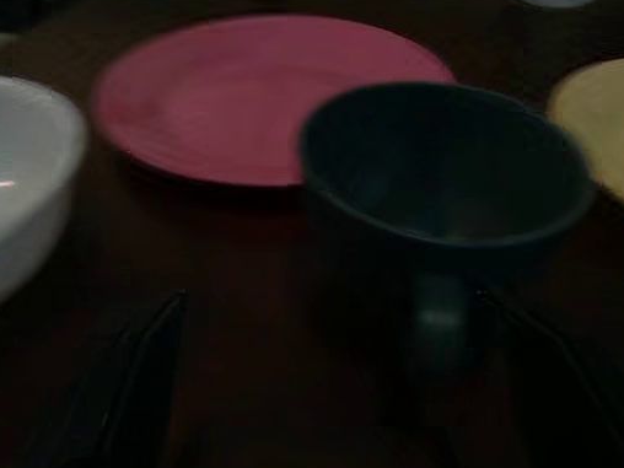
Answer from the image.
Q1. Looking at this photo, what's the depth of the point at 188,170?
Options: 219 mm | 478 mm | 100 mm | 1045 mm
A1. 219 mm

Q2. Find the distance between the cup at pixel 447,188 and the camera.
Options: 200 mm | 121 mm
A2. 200 mm

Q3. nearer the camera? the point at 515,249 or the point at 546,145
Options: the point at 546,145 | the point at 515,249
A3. the point at 515,249

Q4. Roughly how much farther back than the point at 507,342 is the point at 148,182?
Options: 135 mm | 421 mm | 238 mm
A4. 135 mm

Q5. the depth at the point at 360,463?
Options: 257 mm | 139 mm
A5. 139 mm

